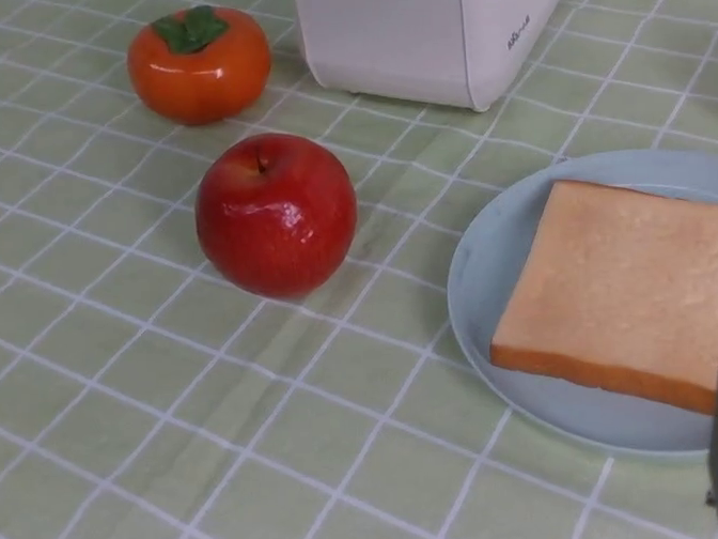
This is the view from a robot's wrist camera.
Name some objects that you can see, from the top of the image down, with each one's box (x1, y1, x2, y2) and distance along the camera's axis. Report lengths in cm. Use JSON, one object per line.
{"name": "orange persimmon", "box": [127, 5, 271, 125], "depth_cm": 59.4}
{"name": "red apple", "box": [196, 133, 357, 299], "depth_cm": 45.5}

